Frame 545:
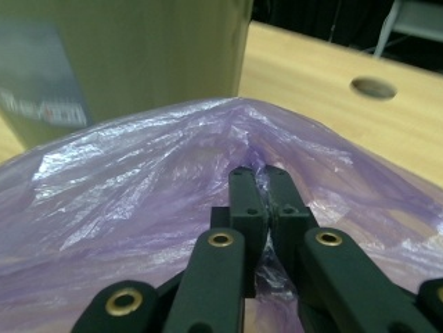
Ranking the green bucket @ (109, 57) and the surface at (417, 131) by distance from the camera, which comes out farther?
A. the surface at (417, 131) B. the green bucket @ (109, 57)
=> A
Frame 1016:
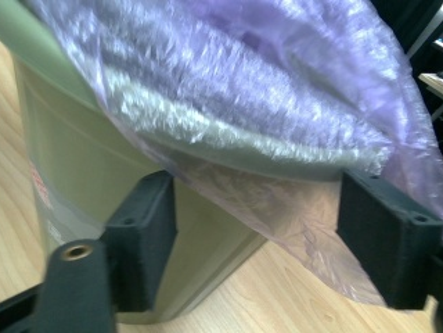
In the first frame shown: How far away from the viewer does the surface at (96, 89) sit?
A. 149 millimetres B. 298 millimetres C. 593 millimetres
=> A
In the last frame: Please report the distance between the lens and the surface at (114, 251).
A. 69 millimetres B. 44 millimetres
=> A
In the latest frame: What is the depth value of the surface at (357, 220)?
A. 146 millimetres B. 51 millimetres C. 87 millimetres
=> C
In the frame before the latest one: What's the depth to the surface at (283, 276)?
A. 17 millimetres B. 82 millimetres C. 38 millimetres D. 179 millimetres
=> B
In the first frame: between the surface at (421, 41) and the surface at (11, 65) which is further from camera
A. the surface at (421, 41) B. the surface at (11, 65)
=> A
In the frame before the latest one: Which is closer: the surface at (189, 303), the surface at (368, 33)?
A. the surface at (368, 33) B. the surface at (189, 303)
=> B
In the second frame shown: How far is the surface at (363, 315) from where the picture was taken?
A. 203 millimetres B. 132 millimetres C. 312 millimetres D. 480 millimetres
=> C
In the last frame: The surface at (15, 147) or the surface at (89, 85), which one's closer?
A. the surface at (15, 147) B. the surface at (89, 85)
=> B
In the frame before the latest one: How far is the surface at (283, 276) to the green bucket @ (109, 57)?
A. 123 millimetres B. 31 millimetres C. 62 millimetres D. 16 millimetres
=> A
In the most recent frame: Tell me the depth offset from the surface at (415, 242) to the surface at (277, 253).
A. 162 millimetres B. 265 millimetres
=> B
